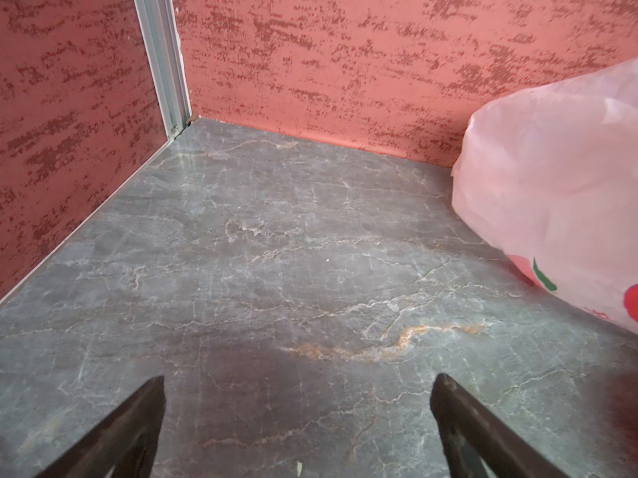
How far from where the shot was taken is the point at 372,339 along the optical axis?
0.22 m

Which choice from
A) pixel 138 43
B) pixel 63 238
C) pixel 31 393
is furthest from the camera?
pixel 138 43

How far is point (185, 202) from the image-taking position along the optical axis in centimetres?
28.2

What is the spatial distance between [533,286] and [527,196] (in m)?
0.09

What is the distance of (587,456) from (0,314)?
412 mm

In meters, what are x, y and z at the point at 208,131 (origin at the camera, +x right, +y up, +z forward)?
(-0.164, 0.149, 0.386)

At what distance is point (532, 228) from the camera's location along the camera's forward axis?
0.24m

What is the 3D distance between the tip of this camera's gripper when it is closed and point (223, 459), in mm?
101

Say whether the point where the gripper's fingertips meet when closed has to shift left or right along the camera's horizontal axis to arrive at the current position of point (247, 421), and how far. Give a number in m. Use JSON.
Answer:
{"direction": "left", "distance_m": 0.037}

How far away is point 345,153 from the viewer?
40.0 centimetres

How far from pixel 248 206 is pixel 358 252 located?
0.13 meters

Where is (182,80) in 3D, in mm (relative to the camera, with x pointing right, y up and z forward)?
(-211, 228, 398)

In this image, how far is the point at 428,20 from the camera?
327 mm

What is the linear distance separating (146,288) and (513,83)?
46.9 centimetres

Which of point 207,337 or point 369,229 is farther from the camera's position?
point 369,229

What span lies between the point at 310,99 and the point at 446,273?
0.29m

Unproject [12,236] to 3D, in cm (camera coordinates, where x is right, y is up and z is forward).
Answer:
(-28.8, 0.2, 22.9)

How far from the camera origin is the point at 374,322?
0.741 feet

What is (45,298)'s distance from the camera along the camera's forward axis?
0.623ft

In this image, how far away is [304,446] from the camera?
0.534 feet

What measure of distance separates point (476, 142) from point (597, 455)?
247 mm

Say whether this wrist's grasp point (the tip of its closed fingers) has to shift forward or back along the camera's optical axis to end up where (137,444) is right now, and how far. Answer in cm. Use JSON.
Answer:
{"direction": "back", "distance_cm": 1.7}

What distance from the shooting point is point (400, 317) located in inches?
9.18

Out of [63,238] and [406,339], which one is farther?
[63,238]

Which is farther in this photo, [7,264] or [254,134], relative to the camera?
[254,134]

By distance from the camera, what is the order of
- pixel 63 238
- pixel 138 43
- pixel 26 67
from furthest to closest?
pixel 138 43 > pixel 63 238 > pixel 26 67

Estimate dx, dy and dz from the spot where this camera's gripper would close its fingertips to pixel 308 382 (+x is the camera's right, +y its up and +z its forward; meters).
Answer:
(0.001, -0.042, 0.093)
